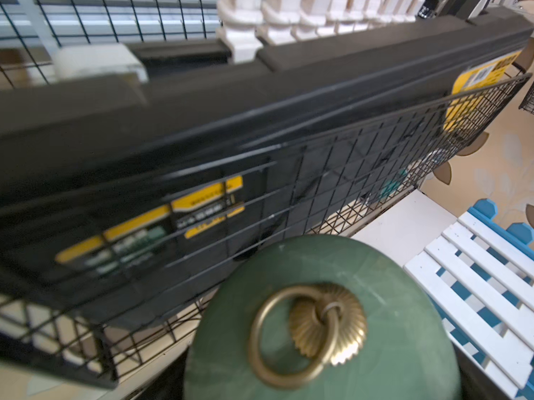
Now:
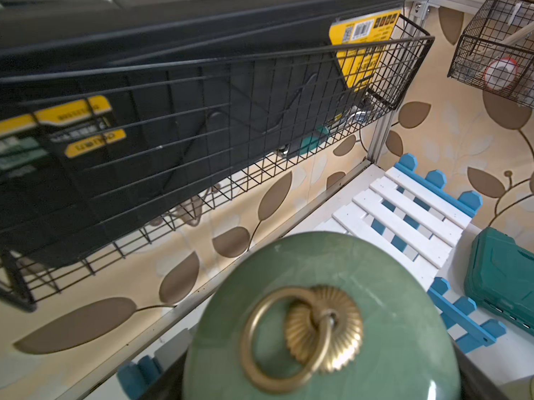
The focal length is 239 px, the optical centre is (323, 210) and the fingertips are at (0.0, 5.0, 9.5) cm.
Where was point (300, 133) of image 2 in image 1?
[387, 179]
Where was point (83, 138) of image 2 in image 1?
[206, 218]
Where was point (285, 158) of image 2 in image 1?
[364, 203]
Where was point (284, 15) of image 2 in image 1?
[425, 68]
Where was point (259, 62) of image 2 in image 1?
[387, 121]
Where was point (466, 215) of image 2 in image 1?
out of view
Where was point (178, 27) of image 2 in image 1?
[331, 92]
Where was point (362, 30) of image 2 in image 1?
[481, 75]
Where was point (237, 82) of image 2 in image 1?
[359, 143]
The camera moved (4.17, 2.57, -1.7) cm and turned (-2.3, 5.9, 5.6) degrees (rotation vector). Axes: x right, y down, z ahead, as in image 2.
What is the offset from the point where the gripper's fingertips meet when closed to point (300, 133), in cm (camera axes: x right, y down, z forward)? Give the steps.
Same point in image 1: (387, 179)
Lens distortion: small
Without the rotation = (387, 179) rotated by (2.3, -5.9, -5.6) degrees = (358, 165)
Shift in x = 358 - 300 = 58 px
Pixels from centre = 358 - 323 = 35 px
Depth = (focal length * move right - pixels from centre * move ahead) / shift = (239 * 4.17 - 35 * (-1.7)) / 58 = (996.63 - (-59.5)) / 58 = 1056.13 / 58 = 18.2 cm
Right of the camera: about -1.7 cm
Down from the camera: about -5.5 cm
From the fingertips = (right, down, depth) - fingertips = (-1.7, -5.5, 18.2) - (0.0, 5.0, 9.5) = (-1.7, -10.5, 8.7) cm
Would closing now pinch that exact spot? no
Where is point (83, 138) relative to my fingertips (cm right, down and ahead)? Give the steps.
Same point in image 1: (206, 218)
Lens distortion: small
Without the rotation = (206, 218) rotated by (2.3, -5.9, -5.6) degrees = (175, 222)
Shift in x = 175 - 83 = 92 px
Pixels from centre = 175 - 323 = -148 px
Depth = (focal length * move right - pixels from centre * move ahead) / shift = (239 * 4.17 - (-148) * (-1.7)) / 92 = (996.63 - 251.6) / 92 = 745.03 / 92 = 8.1 cm
Right of the camera = (x - centre x) * depth / focal length = (83 - 323) * 8.1 / 239 = -8.1 cm
Down from the camera = (y - centre y) * depth / focal length = (138 - 210) * 8.1 / 239 = -2.4 cm
From the fingertips = (right, down, depth) - fingertips = (-8.1, -2.4, 8.1) - (0.0, 5.0, 9.5) = (-8.1, -7.4, -1.4) cm
Would closing now pinch that exact spot? no
